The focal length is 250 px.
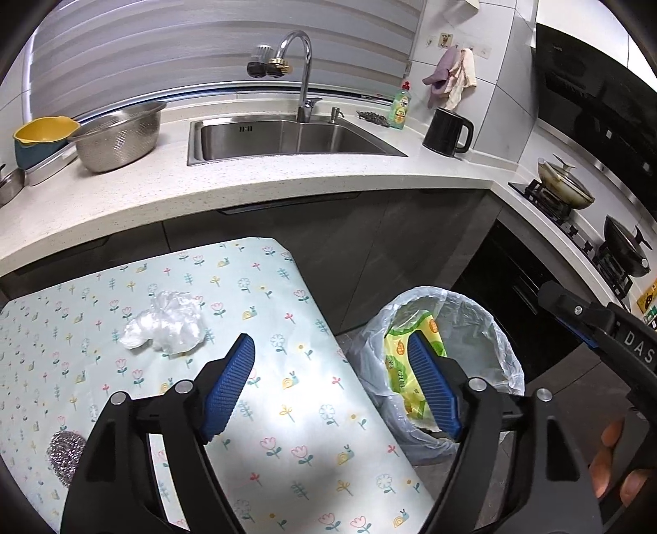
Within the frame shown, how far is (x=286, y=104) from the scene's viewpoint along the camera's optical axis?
32.02 inches

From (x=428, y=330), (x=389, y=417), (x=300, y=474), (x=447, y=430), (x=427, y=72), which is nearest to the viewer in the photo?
(x=447, y=430)

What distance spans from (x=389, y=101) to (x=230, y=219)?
106.3 centimetres

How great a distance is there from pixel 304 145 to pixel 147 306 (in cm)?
77.9

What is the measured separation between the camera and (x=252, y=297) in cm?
31.7

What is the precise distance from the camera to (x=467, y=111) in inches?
29.67

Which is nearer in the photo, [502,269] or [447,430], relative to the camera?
[447,430]

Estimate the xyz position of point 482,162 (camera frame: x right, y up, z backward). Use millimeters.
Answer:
(652, 447, -870)

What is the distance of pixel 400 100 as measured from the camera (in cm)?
85.9

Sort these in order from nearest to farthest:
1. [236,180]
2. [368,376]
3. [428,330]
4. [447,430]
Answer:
[447,430]
[368,376]
[428,330]
[236,180]

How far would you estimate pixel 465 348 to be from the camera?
1.327 feet

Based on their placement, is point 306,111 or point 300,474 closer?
point 300,474

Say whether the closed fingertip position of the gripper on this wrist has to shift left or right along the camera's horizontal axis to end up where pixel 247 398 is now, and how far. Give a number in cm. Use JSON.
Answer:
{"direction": "left", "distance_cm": 8.4}

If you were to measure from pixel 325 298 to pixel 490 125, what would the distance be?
3.094 feet

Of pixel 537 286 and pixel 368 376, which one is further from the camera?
pixel 537 286

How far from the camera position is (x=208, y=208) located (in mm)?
386

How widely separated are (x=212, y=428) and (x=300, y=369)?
0.205 m

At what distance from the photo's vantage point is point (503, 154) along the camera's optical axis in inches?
36.70

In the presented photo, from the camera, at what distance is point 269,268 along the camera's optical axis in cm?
35.8

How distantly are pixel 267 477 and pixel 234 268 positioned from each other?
0.900 feet

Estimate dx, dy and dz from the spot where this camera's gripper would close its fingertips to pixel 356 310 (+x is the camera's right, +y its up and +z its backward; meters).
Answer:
(0.105, -0.136, -0.844)

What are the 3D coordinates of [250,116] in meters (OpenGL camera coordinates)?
(-0.280, 0.536, -0.756)

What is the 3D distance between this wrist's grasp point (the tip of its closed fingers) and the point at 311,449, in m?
0.158

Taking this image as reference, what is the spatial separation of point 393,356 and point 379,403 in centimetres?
11.9

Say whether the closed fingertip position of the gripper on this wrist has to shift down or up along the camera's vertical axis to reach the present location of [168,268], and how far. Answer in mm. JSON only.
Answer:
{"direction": "up", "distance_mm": 33}

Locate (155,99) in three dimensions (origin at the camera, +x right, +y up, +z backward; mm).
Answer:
(-610, 588, -579)

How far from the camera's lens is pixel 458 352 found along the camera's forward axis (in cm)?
41.6
